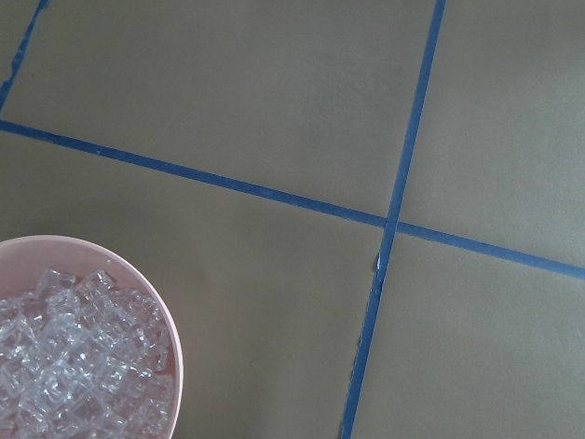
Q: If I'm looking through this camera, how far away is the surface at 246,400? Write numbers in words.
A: fifteen inches
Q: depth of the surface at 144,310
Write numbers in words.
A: fourteen inches
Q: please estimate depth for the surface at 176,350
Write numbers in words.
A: twelve inches
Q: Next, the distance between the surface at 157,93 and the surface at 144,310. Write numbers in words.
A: nine inches
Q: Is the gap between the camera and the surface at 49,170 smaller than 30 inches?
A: yes
